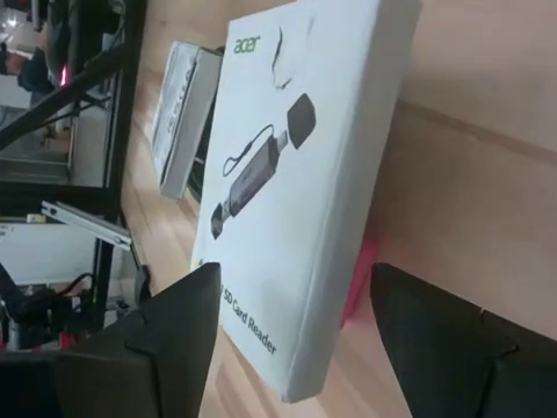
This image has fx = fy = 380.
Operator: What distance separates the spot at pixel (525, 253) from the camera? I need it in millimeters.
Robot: 106 mm.
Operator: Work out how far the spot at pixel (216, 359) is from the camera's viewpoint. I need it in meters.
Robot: 0.27 m.
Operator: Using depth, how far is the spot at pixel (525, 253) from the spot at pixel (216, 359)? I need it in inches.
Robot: 9 in.
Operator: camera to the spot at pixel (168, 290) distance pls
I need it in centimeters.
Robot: 8 cm.
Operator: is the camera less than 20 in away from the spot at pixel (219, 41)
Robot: Yes.
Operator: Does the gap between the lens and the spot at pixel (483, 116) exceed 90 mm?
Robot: Yes.
